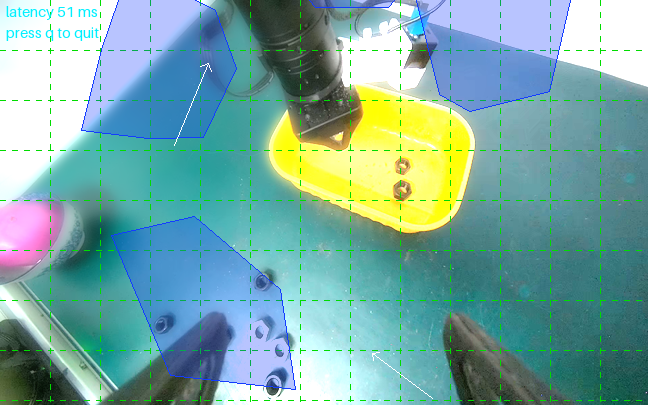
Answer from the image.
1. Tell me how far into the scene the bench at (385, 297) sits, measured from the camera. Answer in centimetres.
28.6 centimeters
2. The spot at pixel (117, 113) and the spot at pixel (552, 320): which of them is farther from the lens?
The spot at pixel (117, 113)
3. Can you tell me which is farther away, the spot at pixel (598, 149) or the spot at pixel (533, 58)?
The spot at pixel (533, 58)
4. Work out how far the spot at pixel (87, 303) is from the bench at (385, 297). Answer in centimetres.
40.5 centimeters
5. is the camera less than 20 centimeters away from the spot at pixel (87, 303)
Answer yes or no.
No
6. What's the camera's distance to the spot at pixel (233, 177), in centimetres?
36.9 centimeters
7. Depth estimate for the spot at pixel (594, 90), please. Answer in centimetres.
37.3 centimeters
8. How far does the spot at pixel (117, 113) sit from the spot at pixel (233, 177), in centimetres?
29.3 centimeters
